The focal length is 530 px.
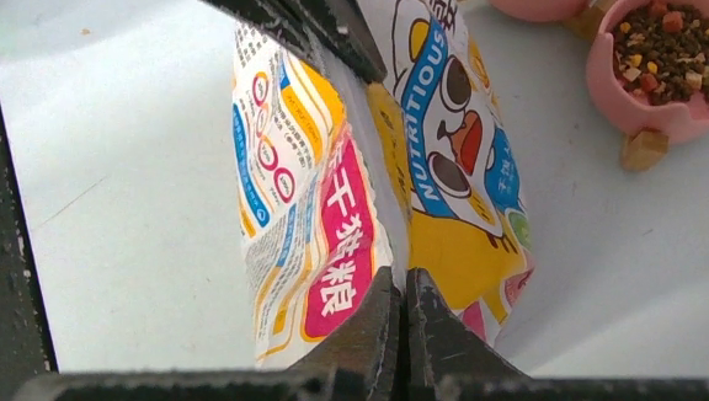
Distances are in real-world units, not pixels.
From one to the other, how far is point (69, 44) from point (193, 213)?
0.676 ft

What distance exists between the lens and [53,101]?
493mm

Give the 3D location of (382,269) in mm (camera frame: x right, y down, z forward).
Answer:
(8, 18, 140)

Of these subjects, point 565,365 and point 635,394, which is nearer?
point 635,394

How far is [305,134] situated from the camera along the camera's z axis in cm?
22.6

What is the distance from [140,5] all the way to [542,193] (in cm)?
40.2

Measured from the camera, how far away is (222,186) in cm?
45.3

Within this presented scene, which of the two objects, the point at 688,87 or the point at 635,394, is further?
the point at 688,87

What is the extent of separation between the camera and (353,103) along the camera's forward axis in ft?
0.515

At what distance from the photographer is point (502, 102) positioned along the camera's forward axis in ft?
1.480

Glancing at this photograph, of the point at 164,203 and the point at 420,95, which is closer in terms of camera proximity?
the point at 420,95

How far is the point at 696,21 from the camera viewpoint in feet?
1.352

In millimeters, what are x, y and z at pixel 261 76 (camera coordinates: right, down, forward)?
(-44, -59, 262)

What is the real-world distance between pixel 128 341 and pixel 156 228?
9.1 cm

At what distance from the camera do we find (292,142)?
238 millimetres

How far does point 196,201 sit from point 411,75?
0.954 ft

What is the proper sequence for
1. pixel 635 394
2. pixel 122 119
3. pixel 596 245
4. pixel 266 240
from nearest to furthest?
1. pixel 635 394
2. pixel 266 240
3. pixel 596 245
4. pixel 122 119

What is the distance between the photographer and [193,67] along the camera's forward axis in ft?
1.607

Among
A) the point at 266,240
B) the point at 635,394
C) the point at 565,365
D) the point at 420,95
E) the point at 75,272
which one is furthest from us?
the point at 75,272

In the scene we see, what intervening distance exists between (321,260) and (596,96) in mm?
324

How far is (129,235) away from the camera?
44.7 centimetres

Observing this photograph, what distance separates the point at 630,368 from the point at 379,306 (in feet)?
1.150

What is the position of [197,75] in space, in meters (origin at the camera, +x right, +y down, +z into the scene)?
(-0.137, -0.110, 0.487)
